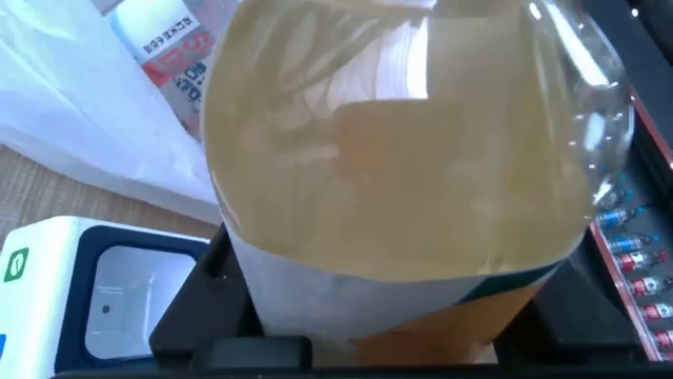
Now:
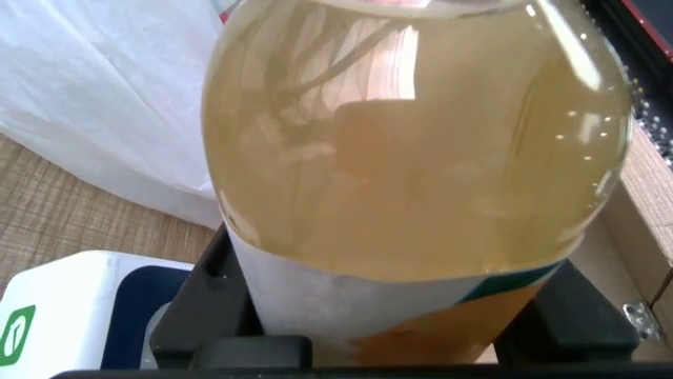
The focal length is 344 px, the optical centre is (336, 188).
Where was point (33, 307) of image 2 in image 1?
[27, 249]
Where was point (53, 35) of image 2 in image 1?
[31, 85]
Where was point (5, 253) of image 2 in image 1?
[1, 218]
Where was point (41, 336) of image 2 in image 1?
[34, 264]
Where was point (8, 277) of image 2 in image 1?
[5, 233]
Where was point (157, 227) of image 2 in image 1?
[107, 202]
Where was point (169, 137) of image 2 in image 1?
[111, 145]
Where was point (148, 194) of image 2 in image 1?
[99, 179]
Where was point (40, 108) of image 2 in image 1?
[21, 126]
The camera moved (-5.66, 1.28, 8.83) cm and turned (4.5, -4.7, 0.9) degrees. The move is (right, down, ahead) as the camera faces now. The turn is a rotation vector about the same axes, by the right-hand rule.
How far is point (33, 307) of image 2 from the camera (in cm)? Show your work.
Same point in image 1: (27, 249)
Lens distortion: small
Corrected for the turn = (27, 249) rotated by (-4.5, 4.7, -0.9) degrees = (71, 277)
Parallax in x = 71 − 33 = 38 px
Pixels from centre = 71 − 336 = -265 px
Depth = (focal length × move right − pixels from centre × move ahead) / parallax = (344 × (-5.66) − (-265) × 8.83) / 38 = (-1947.04 − (-2339.95)) / 38 = 392.91 / 38 = 10.3 cm
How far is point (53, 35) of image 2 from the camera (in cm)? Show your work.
Same point in image 1: (31, 85)
Lens distortion: small
Corrected for the turn = (31, 85) rotated by (-4.5, 4.7, -0.9) degrees = (82, 124)
Parallax in y = 124 − 35 = 89 px
Pixels from centre = 124 − 188 = -64 px
Depth = (focal length × move down − pixels from centre × move ahead) / parallax = (344 × 1.28 − (-64) × 8.83) / 89 = (440.32 − (-565.12)) / 89 = 1005.44 / 89 = 11.3 cm
